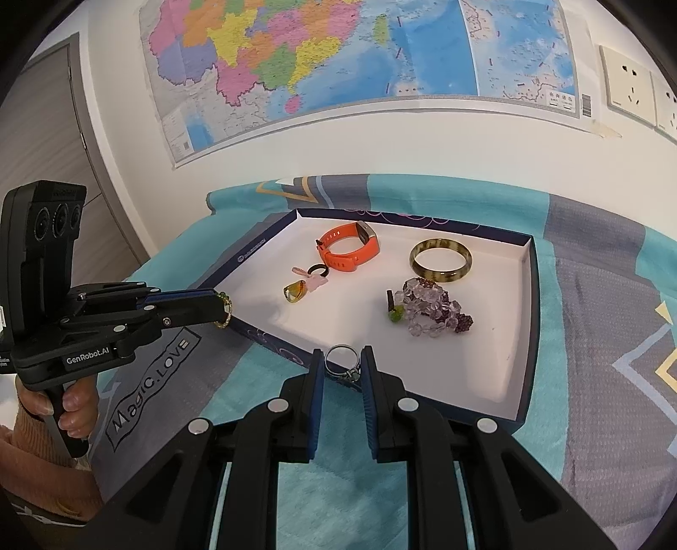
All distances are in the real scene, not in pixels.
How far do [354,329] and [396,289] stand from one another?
55 mm

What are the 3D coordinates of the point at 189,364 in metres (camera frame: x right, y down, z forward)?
(-0.145, 0.068, 0.212)

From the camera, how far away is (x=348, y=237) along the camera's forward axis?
0.308m

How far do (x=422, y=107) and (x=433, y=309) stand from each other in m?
0.260

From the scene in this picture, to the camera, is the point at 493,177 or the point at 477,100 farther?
the point at 493,177

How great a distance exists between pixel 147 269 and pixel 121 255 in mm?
1030

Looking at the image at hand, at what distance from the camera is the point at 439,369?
0.527 feet

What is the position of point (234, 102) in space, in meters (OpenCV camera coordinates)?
(-0.203, -0.365, 0.367)

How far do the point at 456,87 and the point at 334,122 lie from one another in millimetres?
186

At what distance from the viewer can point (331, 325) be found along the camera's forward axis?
212mm

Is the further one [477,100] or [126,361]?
[477,100]

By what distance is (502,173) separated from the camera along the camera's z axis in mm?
258

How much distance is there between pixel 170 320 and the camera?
127mm

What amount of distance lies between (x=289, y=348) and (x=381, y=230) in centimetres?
18.1

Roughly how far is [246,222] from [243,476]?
0.453 metres

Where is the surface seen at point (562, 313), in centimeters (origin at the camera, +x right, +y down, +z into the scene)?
(18.8, 1.8, 15.9)

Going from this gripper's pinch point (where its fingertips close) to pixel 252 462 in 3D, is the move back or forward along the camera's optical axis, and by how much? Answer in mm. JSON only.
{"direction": "back", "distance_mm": 75}

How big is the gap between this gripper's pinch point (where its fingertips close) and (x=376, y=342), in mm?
66

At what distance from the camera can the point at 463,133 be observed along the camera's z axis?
252 millimetres

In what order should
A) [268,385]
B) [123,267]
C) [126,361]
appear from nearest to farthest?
[126,361] < [268,385] < [123,267]

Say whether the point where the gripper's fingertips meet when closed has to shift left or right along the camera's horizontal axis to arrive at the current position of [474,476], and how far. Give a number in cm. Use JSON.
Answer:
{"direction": "right", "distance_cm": 3.8}

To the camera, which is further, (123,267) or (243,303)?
(123,267)

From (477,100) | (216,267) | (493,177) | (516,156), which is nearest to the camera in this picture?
(477,100)

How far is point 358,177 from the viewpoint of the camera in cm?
35.7

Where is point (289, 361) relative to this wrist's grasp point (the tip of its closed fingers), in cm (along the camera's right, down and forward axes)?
(-4.1, 1.7, 6.5)

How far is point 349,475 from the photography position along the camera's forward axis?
123mm

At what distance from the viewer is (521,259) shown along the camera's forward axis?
21.3 cm
